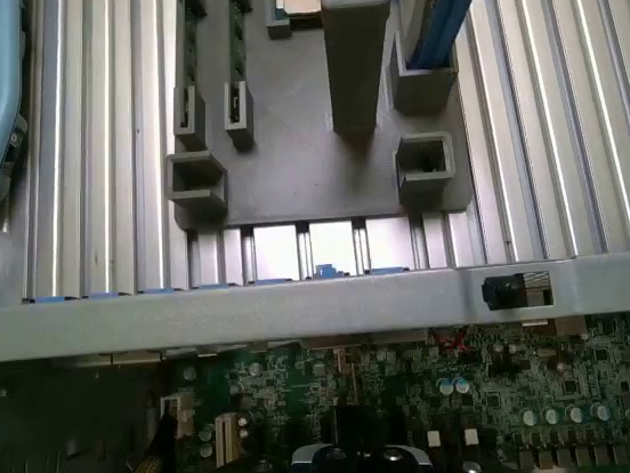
In this image, the grey fixture tray at (297,161) is behind point (333,323) by roughly 7.6 inches.
The distance between the camera and point (550,446) comes out to 9.9 inches.
Comparing point (324,69) and point (210,411), the more distant object is point (324,69).
The z-distance from the camera to point (485,206) is 12.2 inches.
Point (519,240) appears at a camera distance of 11.9 inches.
